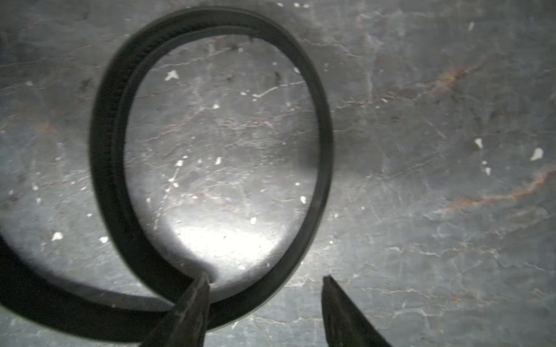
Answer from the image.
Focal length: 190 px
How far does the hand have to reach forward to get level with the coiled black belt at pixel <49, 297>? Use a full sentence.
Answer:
In the gripper's forward direction, the gap from the tips to the coiled black belt at pixel <49, 297> measures 6.4 cm.
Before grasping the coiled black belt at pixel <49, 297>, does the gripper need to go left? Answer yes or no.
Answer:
Yes.
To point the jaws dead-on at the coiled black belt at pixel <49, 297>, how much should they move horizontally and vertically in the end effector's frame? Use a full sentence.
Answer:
The sideways and vertical offset from the gripper's axis to the coiled black belt at pixel <49, 297> is 23.2 cm to the left and 11.2 cm down.
